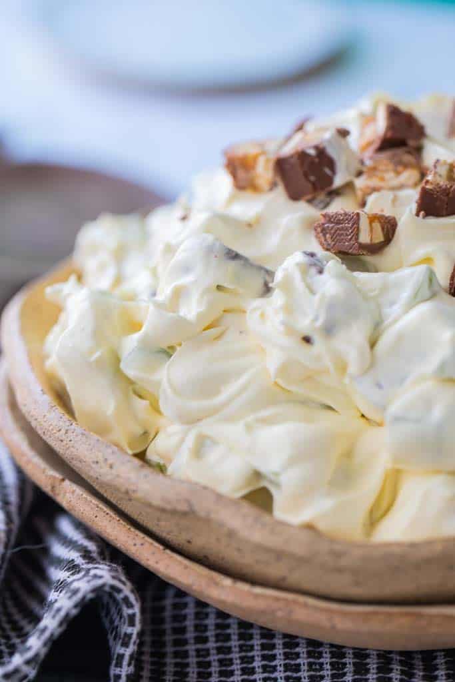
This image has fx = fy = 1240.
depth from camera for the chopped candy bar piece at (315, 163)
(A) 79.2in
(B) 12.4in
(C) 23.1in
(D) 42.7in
B
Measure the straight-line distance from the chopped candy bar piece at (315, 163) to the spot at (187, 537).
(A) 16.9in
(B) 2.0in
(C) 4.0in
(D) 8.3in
C
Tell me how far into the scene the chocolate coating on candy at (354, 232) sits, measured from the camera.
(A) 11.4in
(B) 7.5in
A
